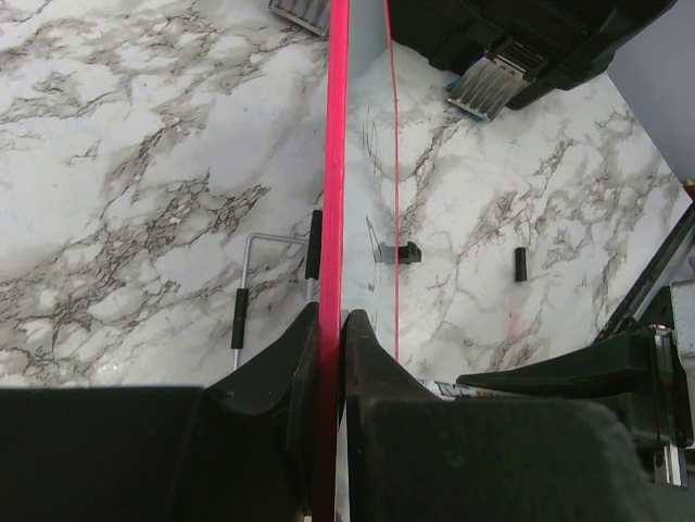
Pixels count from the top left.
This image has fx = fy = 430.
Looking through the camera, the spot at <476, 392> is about 12 in away.
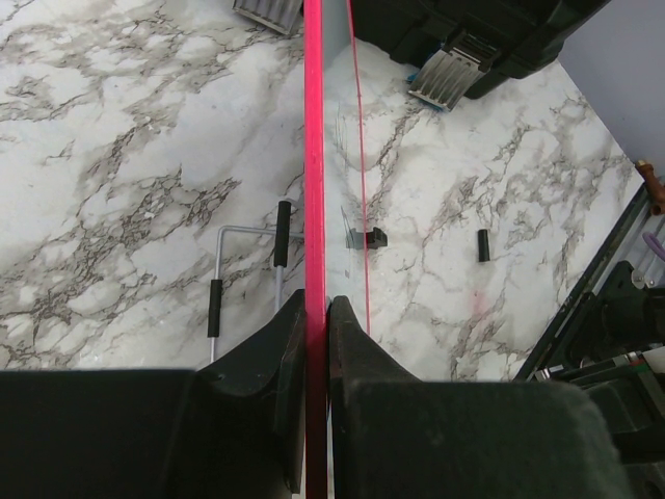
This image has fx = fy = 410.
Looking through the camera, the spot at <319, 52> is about 5 in away.
